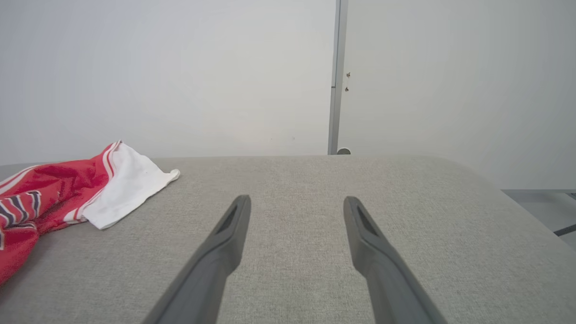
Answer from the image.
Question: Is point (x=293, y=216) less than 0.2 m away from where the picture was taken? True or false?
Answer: False

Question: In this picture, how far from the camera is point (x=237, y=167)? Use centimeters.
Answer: 40.7

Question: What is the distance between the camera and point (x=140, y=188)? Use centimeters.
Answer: 33.0

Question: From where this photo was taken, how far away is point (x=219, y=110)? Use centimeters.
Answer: 64.4

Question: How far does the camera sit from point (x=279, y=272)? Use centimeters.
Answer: 22.2

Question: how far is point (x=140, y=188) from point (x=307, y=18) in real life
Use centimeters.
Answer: 47.3

